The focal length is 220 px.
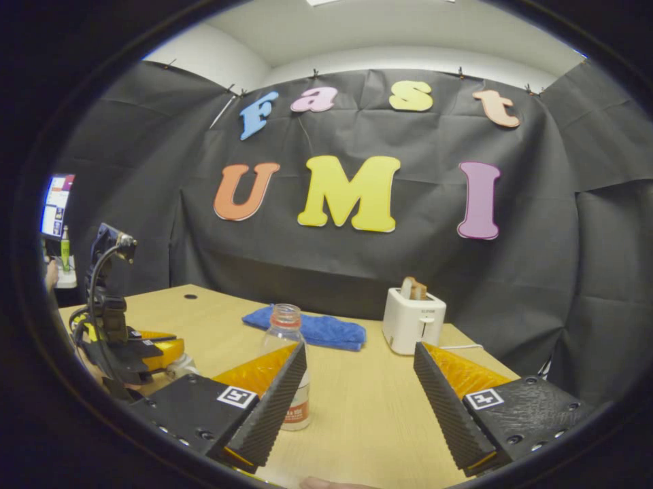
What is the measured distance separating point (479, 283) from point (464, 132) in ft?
2.104

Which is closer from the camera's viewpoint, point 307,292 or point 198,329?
point 198,329

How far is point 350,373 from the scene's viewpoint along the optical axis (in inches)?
15.22

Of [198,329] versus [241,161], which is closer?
[198,329]

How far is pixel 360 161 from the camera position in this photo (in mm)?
754

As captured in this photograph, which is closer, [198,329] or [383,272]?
[198,329]

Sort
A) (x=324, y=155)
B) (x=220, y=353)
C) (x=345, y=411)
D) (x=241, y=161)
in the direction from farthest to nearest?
(x=241, y=161), (x=324, y=155), (x=220, y=353), (x=345, y=411)

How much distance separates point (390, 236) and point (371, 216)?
0.097m

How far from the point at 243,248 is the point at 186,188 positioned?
629 millimetres

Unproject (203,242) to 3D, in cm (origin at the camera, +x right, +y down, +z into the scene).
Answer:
(-62.1, -1.6, 97.9)

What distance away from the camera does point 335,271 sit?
2.447ft

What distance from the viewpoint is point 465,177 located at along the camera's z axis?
57.3 centimetres

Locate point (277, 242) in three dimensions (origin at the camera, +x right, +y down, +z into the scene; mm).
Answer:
(-189, -8, 838)

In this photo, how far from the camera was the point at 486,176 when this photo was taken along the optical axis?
1.731ft

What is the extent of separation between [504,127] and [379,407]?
106.9 cm

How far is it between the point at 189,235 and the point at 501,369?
1436 millimetres

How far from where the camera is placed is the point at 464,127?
2.006 feet

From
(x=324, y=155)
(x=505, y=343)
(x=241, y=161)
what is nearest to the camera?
(x=505, y=343)

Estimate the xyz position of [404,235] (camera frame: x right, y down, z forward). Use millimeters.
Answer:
(245, -34, 667)

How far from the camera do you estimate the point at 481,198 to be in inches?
21.28

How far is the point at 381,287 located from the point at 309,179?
0.533 meters

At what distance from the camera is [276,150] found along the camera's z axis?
36.80 inches

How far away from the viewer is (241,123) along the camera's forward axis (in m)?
1.075
